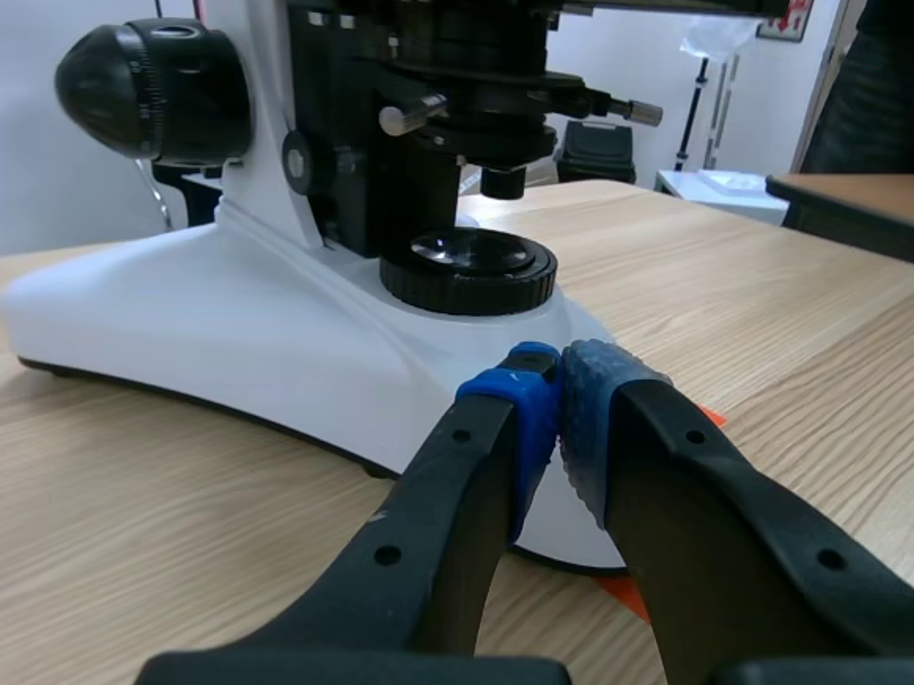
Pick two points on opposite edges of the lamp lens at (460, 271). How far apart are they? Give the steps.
Physical size ≈ 6.0 cm
Edge pixels: (379, 271), (556, 271)
Apparent size = 556 - 379 = 177 px
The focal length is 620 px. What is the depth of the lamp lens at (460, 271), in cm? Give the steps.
Distance from the camera = focal length * physical size / apparent size = 620 * 6.0 / 177 = 21.0 cm
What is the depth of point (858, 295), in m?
0.484
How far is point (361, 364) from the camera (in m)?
0.207
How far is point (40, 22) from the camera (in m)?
1.045
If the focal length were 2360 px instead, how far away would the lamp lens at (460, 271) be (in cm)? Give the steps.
Distance from the camera = focal length * physical size / apparent size = 2360 * 6.0 / 177 = 80.0 cm
